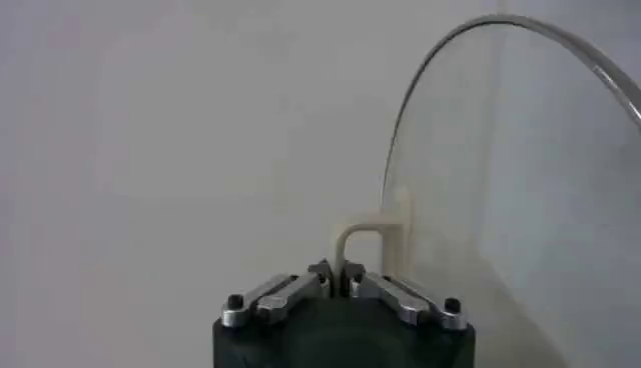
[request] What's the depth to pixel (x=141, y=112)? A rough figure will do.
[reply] about 52 centimeters
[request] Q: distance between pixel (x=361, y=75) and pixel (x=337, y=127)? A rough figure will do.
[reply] about 8 centimeters
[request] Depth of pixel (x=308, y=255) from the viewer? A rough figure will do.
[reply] about 55 centimeters
